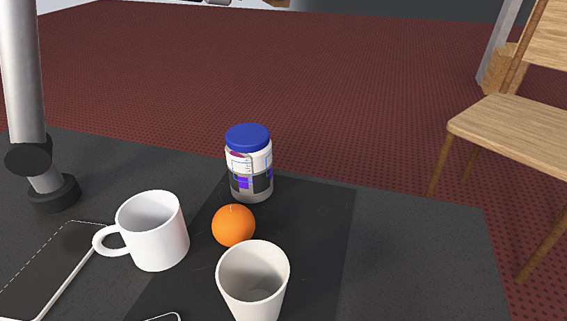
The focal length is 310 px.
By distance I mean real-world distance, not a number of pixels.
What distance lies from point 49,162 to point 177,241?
24.6 cm

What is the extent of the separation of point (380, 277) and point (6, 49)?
0.568 m

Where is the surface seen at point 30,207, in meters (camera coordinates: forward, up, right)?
(0.539, -0.080, -0.431)

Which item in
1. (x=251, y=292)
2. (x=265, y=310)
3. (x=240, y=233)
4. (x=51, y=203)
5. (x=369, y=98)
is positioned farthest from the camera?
(x=369, y=98)

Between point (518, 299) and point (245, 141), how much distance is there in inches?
44.39

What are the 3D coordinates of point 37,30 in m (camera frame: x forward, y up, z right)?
(0.413, 0.170, -0.322)

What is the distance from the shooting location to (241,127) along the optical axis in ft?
1.656

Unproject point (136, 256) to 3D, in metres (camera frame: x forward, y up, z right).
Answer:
(0.418, -0.126, -0.195)

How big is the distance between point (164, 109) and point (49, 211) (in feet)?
5.617

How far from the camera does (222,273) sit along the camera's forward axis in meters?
0.352

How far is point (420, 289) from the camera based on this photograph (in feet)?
1.361

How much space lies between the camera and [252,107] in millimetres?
2140

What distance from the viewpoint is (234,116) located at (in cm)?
204.2

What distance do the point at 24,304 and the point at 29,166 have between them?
0.197 meters

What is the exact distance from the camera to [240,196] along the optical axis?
52.6cm

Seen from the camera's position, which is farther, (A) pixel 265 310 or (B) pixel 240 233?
(B) pixel 240 233

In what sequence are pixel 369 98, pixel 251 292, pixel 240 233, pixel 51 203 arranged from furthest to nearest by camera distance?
pixel 369 98, pixel 51 203, pixel 240 233, pixel 251 292

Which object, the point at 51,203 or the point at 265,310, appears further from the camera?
the point at 51,203

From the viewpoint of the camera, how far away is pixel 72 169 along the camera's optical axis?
62.2 cm

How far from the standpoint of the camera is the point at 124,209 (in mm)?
428

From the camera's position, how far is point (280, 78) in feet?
8.286

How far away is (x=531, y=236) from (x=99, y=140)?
1.540 m
